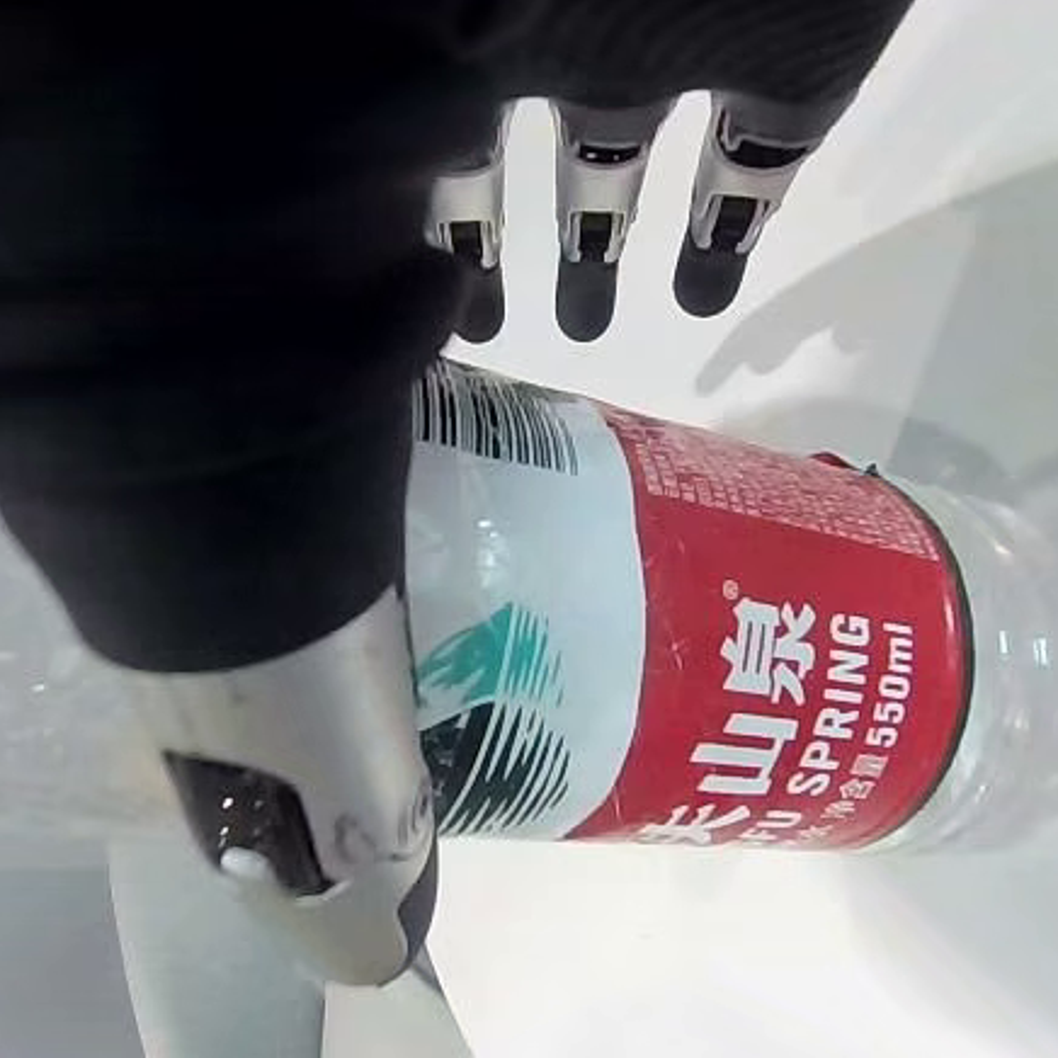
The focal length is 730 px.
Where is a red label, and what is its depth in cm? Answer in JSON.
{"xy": [804, 692], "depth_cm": 9.2}
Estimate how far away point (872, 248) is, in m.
0.167
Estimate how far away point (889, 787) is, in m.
0.099
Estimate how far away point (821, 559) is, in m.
0.095
